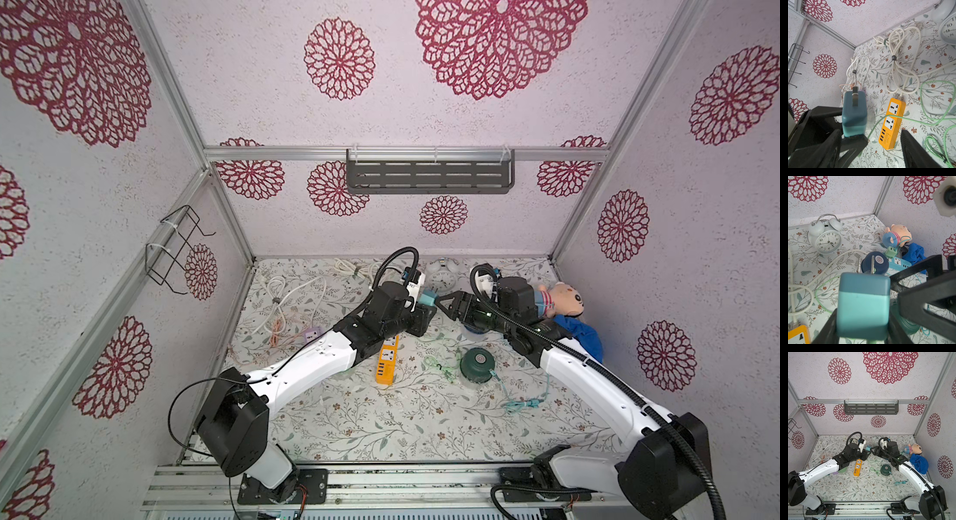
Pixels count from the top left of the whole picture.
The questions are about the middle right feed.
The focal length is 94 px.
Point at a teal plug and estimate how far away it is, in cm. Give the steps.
Pixel: (864, 299)
Edge pixels: (837, 304), (889, 308)
Apparent size = √((889 - 837)² + (308 - 304)²) = 52 px
True size ≈ 4.0 cm
Distance from the camera = focal length · true size / apparent size = 94 · 4.0 / 52 = 7.2 cm
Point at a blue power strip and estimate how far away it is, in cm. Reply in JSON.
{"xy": [900, 263], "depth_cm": 43.8}
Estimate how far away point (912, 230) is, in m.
0.575
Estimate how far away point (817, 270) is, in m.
0.337
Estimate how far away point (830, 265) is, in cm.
35.9
